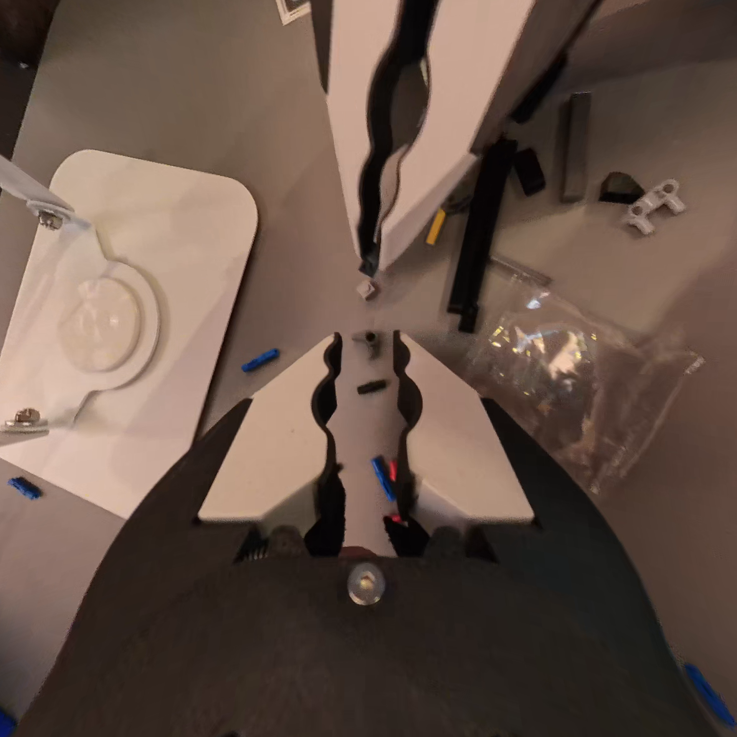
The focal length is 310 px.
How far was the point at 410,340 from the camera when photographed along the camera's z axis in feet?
0.41

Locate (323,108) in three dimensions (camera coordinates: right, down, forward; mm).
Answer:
(-28, -160, 190)

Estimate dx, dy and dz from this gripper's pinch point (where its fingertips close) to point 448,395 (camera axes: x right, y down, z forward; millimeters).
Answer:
(25, 24, -57)

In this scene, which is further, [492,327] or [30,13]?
[30,13]

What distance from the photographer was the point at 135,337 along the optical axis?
0.644 ft

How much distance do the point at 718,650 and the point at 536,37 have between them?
0.824ft

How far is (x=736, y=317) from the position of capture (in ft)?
0.47

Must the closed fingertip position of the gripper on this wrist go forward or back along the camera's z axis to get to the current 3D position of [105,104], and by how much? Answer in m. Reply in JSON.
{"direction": "forward", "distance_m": 0.070}

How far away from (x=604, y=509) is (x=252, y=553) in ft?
0.55

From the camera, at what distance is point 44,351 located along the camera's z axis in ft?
0.71

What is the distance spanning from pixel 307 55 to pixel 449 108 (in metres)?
0.16

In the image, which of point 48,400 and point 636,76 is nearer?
point 636,76

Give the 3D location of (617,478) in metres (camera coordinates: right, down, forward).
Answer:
(0.121, 0.053, 0.151)

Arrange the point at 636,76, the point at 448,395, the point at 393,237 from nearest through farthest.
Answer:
the point at 448,395 → the point at 393,237 → the point at 636,76

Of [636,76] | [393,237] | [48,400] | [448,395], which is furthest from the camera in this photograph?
[48,400]

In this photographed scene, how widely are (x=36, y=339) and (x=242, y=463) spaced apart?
254 millimetres

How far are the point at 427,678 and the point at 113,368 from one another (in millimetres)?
237

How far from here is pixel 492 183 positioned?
162mm

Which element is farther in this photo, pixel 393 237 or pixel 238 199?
pixel 238 199

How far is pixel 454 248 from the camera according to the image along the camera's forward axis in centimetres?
17.2

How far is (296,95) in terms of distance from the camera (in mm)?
194

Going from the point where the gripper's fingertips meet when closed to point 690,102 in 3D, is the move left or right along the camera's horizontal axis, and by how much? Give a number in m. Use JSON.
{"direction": "right", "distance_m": 0.159}

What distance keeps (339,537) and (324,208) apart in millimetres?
194

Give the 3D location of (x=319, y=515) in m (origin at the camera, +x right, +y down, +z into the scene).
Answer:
(-0.012, 0.035, 0.075)

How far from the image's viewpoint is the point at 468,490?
68 mm

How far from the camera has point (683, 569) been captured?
144mm

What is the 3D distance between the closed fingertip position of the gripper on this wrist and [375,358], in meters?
0.03
